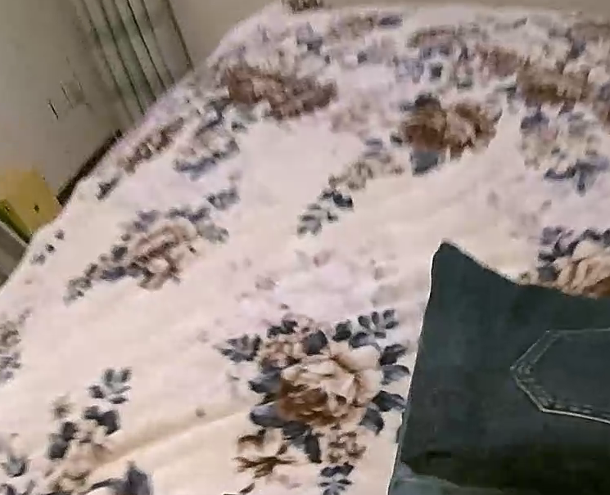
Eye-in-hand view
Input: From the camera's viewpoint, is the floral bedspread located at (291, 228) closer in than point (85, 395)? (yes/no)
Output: No.
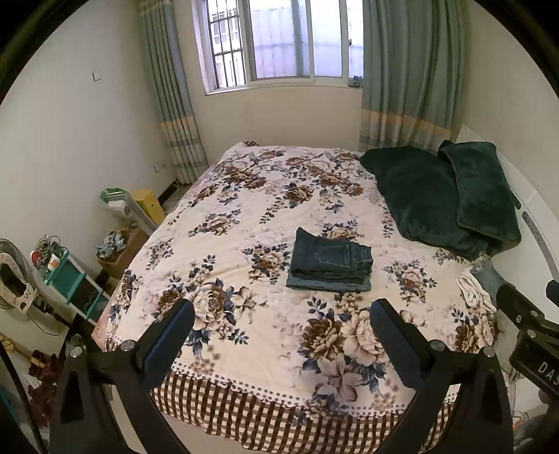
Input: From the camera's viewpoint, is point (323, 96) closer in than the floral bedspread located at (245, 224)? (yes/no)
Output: No.
